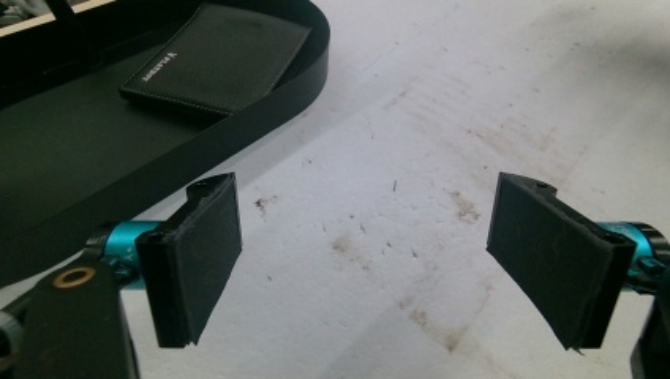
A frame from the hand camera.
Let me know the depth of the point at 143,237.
7.1cm

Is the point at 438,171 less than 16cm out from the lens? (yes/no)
no

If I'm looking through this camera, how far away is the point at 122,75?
24.9cm

